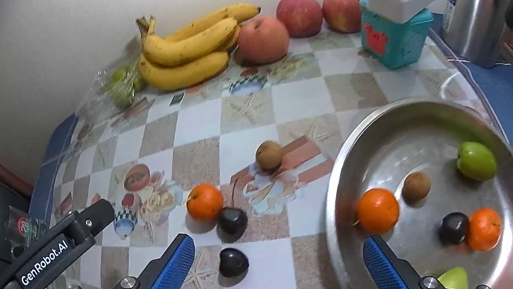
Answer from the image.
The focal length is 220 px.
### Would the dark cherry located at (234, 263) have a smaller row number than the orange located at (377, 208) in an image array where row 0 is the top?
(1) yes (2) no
(2) no

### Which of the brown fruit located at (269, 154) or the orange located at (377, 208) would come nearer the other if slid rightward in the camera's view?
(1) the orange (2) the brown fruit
(2) the brown fruit

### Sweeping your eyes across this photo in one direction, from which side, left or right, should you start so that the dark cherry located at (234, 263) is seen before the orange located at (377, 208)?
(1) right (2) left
(2) left

